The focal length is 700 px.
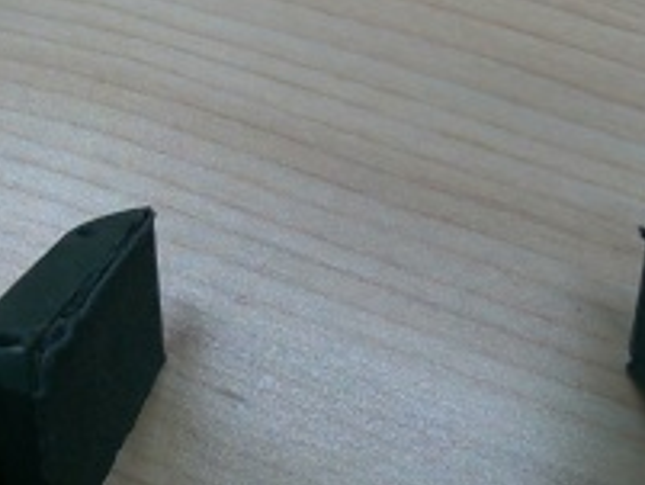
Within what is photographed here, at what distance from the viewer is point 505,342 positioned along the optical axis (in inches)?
4.13

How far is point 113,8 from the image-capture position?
0.452 feet

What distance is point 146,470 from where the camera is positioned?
0.322 feet

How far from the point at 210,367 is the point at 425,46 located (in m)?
0.072

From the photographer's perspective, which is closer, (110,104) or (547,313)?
(547,313)

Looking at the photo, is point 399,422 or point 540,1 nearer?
point 399,422

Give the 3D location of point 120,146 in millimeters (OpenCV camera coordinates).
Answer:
(-35, -17, 123)

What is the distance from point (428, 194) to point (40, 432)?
0.239ft

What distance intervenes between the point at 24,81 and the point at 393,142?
0.069 meters

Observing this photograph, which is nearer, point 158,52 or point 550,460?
point 550,460

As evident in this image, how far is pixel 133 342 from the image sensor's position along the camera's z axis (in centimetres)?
8.1

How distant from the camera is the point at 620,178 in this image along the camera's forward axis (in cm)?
11.7

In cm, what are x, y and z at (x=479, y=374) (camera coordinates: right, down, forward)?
(2.3, 1.9, 10.3)

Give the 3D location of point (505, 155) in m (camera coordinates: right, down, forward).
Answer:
(0.032, -0.015, 0.120)

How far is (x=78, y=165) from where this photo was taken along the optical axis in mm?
121

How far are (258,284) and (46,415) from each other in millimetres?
50

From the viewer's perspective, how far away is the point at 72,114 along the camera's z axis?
0.126m

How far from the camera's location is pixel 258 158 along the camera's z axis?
0.121 m

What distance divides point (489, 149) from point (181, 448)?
0.228ft

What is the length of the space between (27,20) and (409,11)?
0.247 ft

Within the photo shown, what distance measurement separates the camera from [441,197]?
0.117 m
